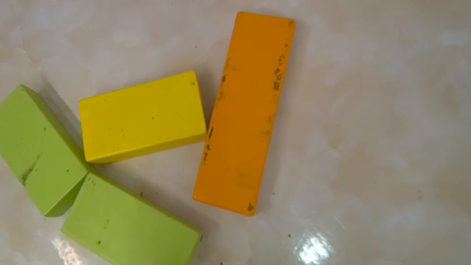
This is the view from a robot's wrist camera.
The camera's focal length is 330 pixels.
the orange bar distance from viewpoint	16 cm.
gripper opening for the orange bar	3 cm.
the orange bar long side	9 cm.
